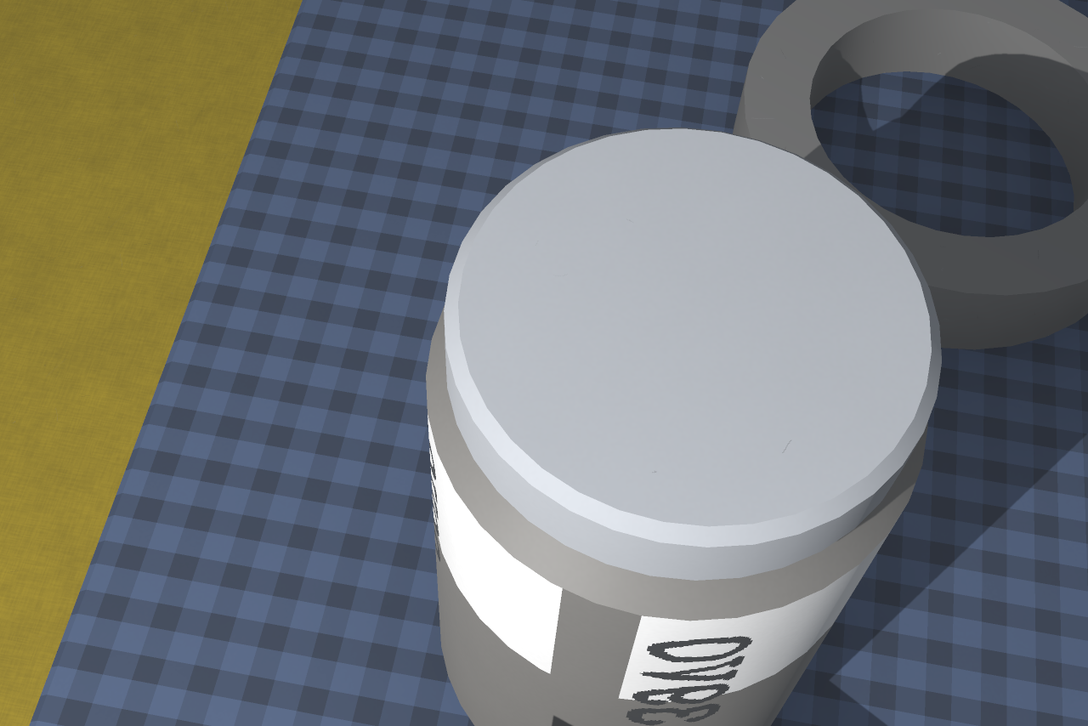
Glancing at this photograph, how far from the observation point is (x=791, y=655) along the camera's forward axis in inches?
8.70

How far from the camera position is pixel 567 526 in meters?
0.18

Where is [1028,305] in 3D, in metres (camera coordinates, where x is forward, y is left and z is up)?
(0.329, -0.115, 0.014)

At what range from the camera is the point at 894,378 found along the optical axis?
19.0cm

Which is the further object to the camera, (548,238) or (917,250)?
(917,250)

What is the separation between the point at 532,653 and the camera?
0.22m

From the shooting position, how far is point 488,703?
261 millimetres

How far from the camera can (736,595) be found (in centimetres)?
19.1

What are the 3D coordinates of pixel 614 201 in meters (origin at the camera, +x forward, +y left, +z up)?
(0.204, -0.010, 0.024)

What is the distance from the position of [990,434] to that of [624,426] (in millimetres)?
176

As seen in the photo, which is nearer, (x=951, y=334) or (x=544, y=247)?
(x=544, y=247)

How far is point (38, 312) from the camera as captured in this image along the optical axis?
1.42 m

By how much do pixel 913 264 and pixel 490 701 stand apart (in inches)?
4.56

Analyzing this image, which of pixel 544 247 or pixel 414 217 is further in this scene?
pixel 414 217

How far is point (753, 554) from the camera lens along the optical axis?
18.1 centimetres

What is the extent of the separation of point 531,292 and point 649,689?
68mm

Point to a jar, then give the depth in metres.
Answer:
(667,429), 0.184 metres

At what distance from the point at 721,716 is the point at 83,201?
138.7 cm
